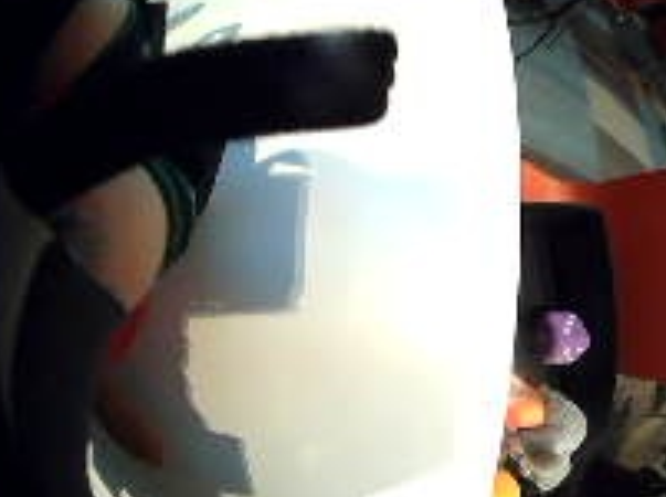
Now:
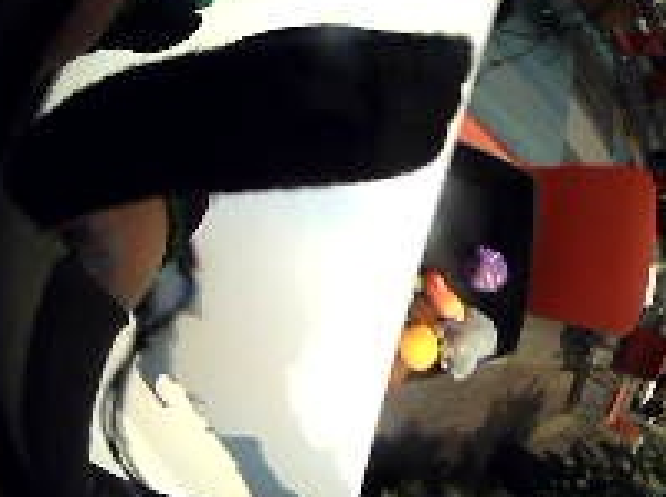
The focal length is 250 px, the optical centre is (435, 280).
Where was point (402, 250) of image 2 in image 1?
out of view
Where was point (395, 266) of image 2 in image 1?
out of view
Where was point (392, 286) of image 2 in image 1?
out of view
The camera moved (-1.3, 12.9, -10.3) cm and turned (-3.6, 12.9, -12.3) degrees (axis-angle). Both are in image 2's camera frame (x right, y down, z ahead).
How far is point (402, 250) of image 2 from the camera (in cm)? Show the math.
In image 1: out of view, so can't triangulate
Depth by eye ≈ 17.7 cm
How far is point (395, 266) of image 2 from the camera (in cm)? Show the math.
In image 1: out of view, so can't triangulate
Depth by eye ≈ 17.7 cm
